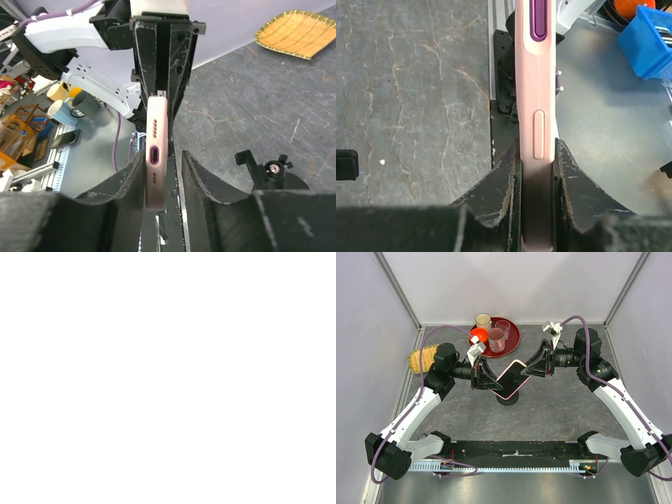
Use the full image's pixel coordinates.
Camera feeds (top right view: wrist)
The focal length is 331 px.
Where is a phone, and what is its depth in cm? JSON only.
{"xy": [537, 26], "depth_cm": 10.1}
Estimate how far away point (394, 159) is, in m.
0.431
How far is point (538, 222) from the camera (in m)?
0.115
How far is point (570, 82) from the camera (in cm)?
69.9
